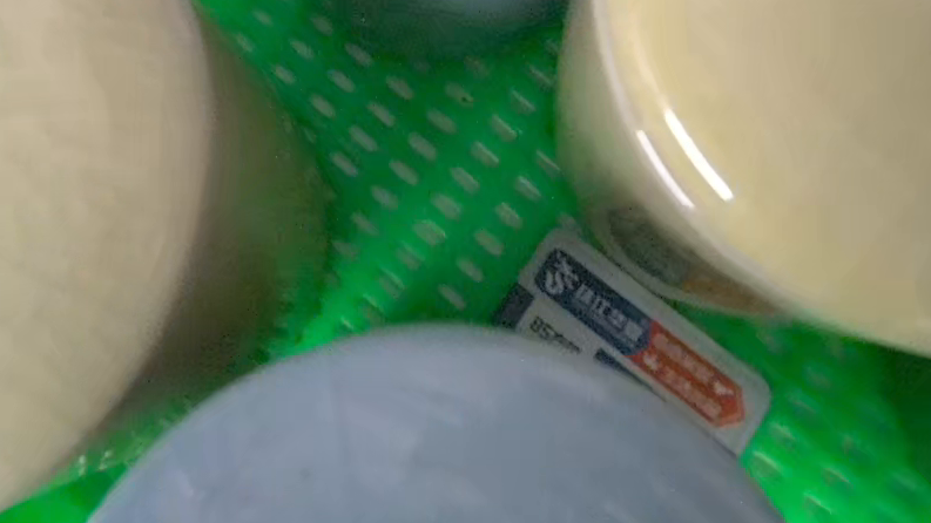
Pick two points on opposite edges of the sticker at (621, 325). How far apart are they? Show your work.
Actual size ≈ 5.6 cm
Opposite edges: (524, 271), (768, 406)
Size in pixels = √((768 − 524)² + (406 − 271)²) = 279 px
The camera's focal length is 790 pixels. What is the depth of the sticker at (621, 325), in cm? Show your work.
Depth = focal length × actual size ÷ size in pixels = 790 × 5.6 ÷ 279 = 15.9 cm
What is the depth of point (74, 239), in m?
0.081
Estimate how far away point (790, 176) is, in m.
0.082
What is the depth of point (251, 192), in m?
0.101
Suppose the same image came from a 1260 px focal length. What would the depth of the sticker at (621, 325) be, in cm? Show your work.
Depth = focal length × actual size ÷ size in pixels = 1260 × 5.6 ÷ 279 = 25.3 cm
